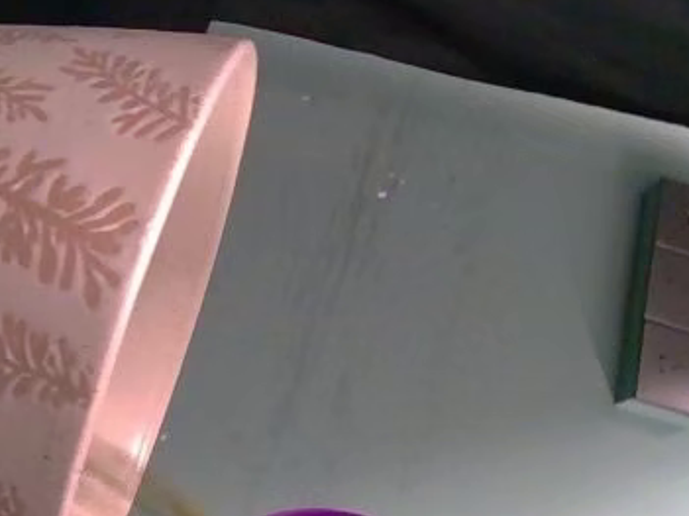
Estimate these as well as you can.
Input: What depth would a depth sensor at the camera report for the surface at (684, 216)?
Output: approximately 88.2 cm
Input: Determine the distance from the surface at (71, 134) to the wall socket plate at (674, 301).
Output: approximately 82.4 cm
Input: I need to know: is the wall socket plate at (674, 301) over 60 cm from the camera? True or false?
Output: true
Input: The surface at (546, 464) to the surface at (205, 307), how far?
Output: approximately 37.5 cm
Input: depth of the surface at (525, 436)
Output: approximately 78.3 cm
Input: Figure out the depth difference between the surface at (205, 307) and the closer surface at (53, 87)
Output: approximately 64.6 cm
